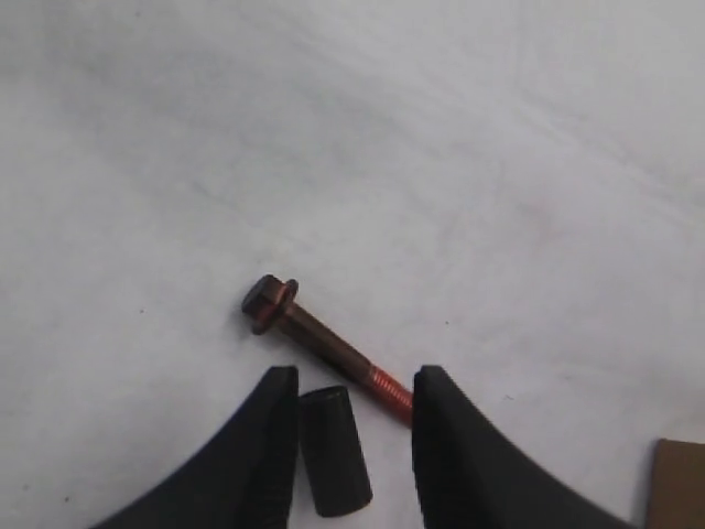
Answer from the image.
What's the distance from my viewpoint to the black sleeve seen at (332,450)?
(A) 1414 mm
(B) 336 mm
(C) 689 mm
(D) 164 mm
(D)
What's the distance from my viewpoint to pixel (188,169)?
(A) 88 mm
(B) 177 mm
(B)
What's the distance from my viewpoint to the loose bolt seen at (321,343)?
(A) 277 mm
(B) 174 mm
(B)
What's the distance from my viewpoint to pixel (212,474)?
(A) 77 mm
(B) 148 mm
(A)
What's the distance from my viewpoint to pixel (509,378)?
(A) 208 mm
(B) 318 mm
(A)
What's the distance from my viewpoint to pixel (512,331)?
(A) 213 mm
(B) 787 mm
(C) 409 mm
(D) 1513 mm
(A)
